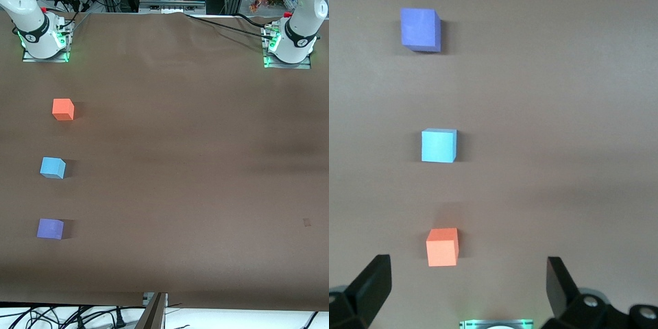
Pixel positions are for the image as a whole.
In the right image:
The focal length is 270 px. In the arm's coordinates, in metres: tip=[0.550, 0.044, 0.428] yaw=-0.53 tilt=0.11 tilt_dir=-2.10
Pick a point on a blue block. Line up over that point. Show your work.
Blue block: pixel (439, 146)
Where the gripper would land: (481, 149)
Error right in the image ~ -0.081 m
Error up in the image ~ 0.017 m
Image right, in the arm's axes = (cos(yaw), sin(yaw)) = (cos(-0.53), sin(-0.53)) = (0.863, -0.506)
Image up, in the arm's axes = (-sin(yaw), cos(yaw)) = (0.506, 0.863)
Move = error right * image right + error up * image up = -0.081 * (0.863, -0.506) + 0.017 * (0.506, 0.863) = (-0.061, 0.056) m
Goal = tip + move = (0.550, 0.044) + (-0.061, 0.056) = (0.489, 0.100) m
Distance to move = sqrt((-0.061)**2 + 0.056**2) = 0.083 m
Already lined up (within 0.02 m)? 0.083 >= 0.02, so no
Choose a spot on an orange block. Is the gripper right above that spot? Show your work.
Orange block: pixel (442, 246)
Where the gripper would land: (481, 149)
Error right in the image ~ -0.089 m
Error up in the image ~ -0.205 m
Image right, in the arm's axes = (cos(yaw), sin(yaw)) = (cos(-0.53), sin(-0.53)) = (0.863, -0.506)
Image up, in the arm's axes = (-sin(yaw), cos(yaw)) = (0.506, 0.863)
Move = error right * image right + error up * image up = -0.089 * (0.863, -0.506) + (-0.205) * (0.506, 0.863) = (-0.181, -0.132) m
Goal = tip + move = (0.550, 0.044) + (-0.181, -0.132) = (0.369, -0.088) m
Distance to move = sqrt((-0.181)**2 + (-0.132)**2) = 0.224 m
Lined up (within 0.02 m)? 0.224 >= 0.02, so no
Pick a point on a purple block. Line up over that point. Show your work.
Purple block: pixel (419, 29)
Where the gripper would land: (481, 149)
Error right in the image ~ -0.106 m
Error up in the image ~ 0.228 m
Image right, in the arm's axes = (cos(yaw), sin(yaw)) = (cos(-0.53), sin(-0.53)) = (0.863, -0.506)
Image up, in the arm's axes = (-sin(yaw), cos(yaw)) = (0.506, 0.863)
Move = error right * image right + error up * image up = -0.106 * (0.863, -0.506) + 0.228 * (0.506, 0.863) = (0.024, 0.250) m
Goal = tip + move = (0.550, 0.044) + (0.024, 0.250) = (0.574, 0.294) m
Distance to move = sqrt(0.024**2 + 0.250**2) = 0.251 m
Already lined up (within 0.02 m)? 0.251 >= 0.02, so no
